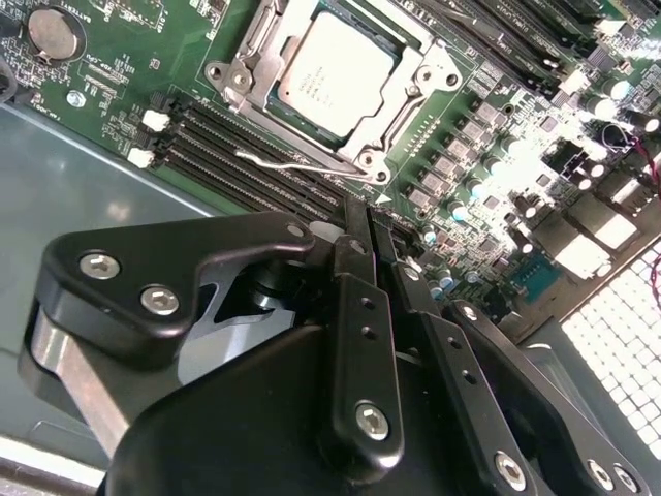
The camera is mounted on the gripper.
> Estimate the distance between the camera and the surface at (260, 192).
about 21.6 centimeters
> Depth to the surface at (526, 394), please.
about 9.4 centimeters
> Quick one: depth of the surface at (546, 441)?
about 8.6 centimeters
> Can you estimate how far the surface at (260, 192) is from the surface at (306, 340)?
about 14.3 centimeters
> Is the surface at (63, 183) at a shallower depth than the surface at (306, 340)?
no
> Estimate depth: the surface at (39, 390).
about 7.7 centimeters
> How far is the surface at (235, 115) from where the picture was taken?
about 19.7 centimeters
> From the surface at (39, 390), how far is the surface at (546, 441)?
about 10.3 centimeters
